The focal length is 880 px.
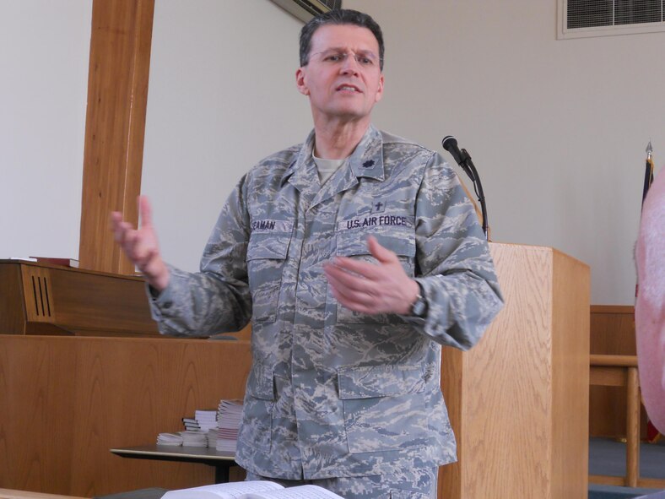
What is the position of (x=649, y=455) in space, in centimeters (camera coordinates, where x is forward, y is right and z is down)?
(585, 210, 136)

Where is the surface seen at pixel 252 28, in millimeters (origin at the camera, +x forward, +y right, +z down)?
(6234, -563, -1561)

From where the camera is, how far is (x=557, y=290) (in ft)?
9.09

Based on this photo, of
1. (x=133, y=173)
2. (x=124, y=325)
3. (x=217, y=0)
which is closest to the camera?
(x=124, y=325)

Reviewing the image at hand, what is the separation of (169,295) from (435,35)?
6.45m

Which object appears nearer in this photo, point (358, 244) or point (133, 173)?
point (358, 244)

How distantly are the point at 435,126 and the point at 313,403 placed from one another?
6.26 meters

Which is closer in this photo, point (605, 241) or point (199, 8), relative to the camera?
point (199, 8)

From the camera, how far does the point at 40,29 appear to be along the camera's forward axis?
4.46 meters

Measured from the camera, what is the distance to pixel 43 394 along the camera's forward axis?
3168 mm

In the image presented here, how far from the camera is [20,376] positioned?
126 inches

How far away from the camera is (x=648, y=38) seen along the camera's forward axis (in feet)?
23.0

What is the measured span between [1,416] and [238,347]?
0.98 m

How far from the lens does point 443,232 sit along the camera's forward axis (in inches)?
58.0

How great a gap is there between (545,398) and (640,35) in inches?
205

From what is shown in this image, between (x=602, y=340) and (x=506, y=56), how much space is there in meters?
2.45

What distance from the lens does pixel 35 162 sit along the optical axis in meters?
4.43

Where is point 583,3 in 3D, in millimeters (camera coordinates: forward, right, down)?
(7215, 2051, -2006)

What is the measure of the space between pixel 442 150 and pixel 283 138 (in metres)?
1.51

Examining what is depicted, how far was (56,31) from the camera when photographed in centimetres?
457

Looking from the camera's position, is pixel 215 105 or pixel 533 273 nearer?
pixel 533 273

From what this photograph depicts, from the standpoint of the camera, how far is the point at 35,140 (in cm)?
443

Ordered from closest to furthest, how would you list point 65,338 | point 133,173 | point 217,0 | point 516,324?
point 516,324 < point 65,338 < point 133,173 < point 217,0
